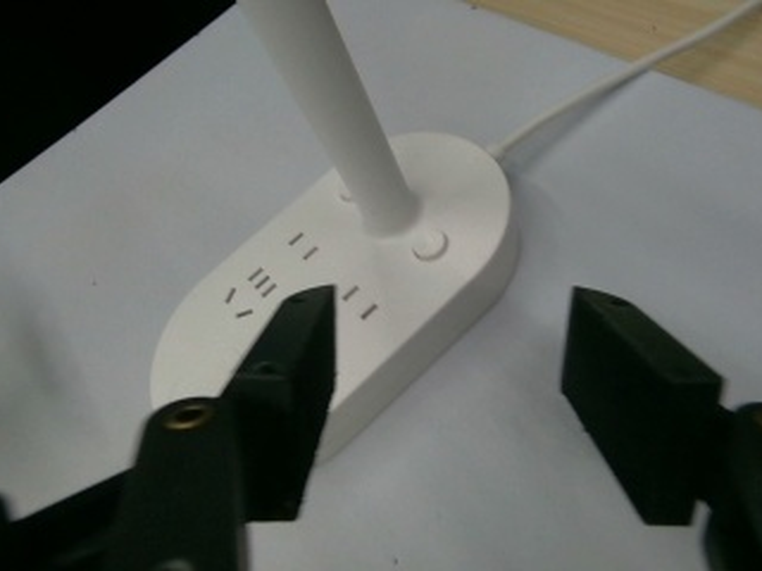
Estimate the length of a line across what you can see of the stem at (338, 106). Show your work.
Physical size ≈ 2.0 cm
Edges: (311, 122), (365, 91)
Apparent size = sqrt((365 - 311)^2 + (122 - 91)^2) = 62 px
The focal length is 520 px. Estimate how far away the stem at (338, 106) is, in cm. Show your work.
Distance = focal length * physical size / apparent size = 520 * 2.0 / 62 = 16.8 cm
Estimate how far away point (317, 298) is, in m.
0.11
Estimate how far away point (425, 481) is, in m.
0.20
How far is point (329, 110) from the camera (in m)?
0.17
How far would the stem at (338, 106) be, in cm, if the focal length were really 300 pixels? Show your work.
Distance = focal length * physical size / apparent size = 300 * 2.0 / 62 = 9.7 cm
